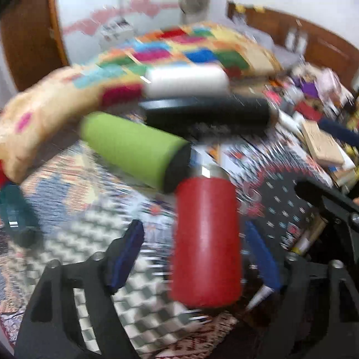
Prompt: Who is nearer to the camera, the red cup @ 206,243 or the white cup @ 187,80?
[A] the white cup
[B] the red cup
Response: [B]

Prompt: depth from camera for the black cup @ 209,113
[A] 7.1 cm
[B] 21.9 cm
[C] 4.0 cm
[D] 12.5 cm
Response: [B]

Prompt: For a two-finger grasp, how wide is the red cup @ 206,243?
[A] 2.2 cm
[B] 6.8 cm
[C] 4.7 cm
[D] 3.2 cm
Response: [C]

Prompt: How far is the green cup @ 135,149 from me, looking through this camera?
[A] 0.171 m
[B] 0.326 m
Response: [A]

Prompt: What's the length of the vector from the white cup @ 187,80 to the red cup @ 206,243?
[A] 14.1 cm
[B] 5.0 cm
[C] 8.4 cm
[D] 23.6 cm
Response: [D]

